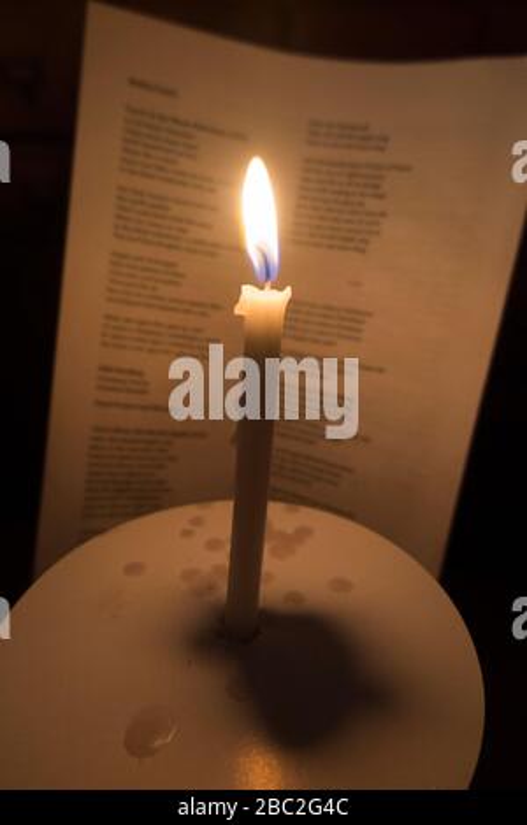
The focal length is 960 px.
Width across the candle flame, please.
About 0.9 centimetres across.
How far do you reckon the lit candle at (x=260, y=429) is from the wax droplet on holder at (x=150, y=731)?
Estimated: 8.4 centimetres.
what depth is the candle flame at
Approximately 27.0 centimetres.
How long is the candle flame?
About 3.5 centimetres, I think.
